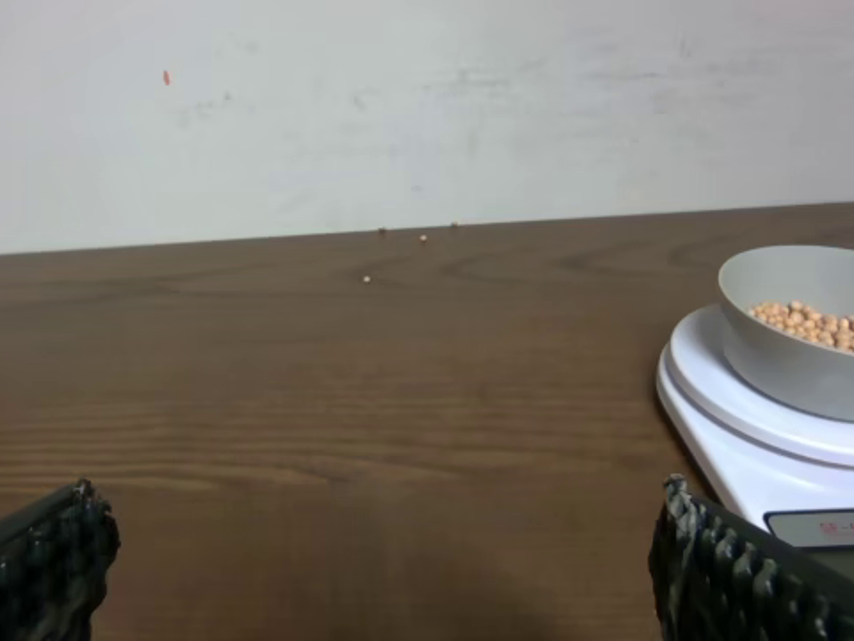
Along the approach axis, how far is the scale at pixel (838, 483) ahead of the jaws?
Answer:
13.6 centimeters more.
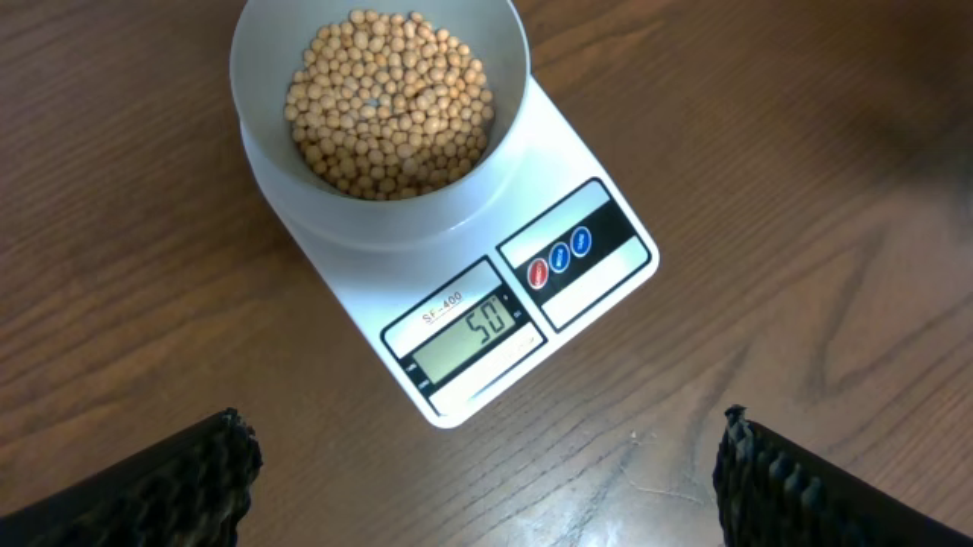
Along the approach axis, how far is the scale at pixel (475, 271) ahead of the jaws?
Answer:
15.5 centimeters more.
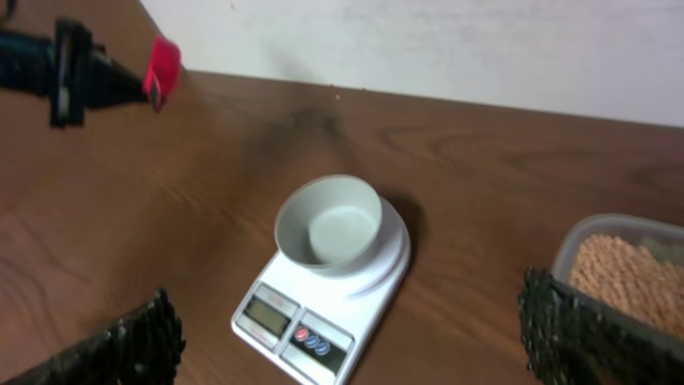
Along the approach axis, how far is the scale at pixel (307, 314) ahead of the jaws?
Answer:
21.0 centimeters more.
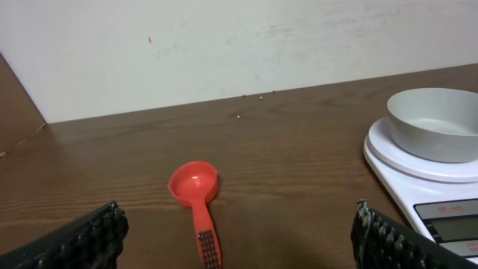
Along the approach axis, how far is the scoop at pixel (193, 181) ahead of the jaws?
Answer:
20.6 centimeters more.
